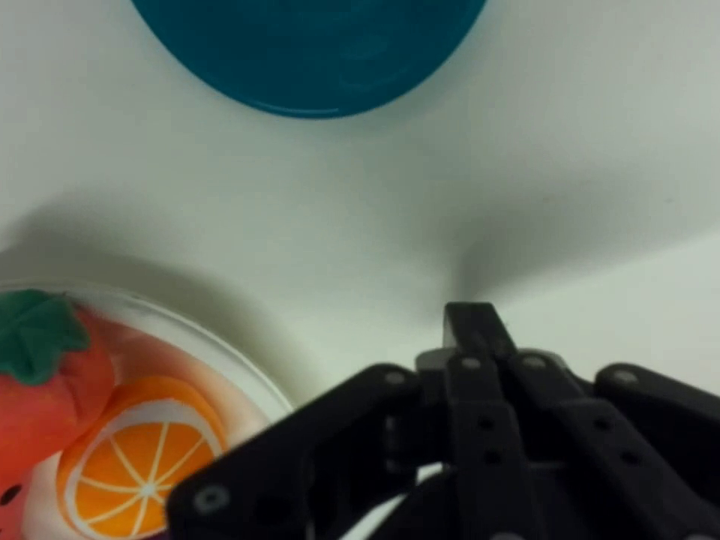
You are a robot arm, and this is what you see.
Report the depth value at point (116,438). 178 millimeters.
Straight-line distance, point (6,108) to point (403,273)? 137 millimeters.
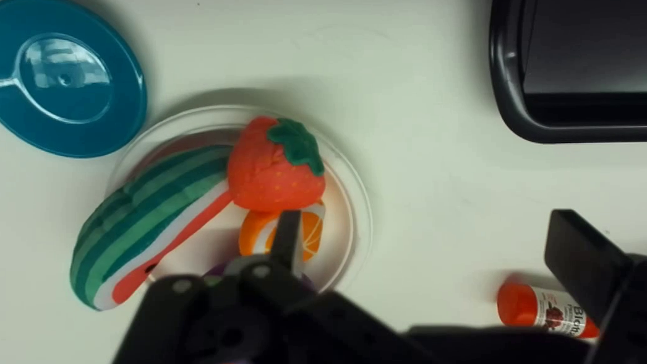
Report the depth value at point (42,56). 268 millimeters.
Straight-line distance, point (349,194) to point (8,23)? 222 millimeters.
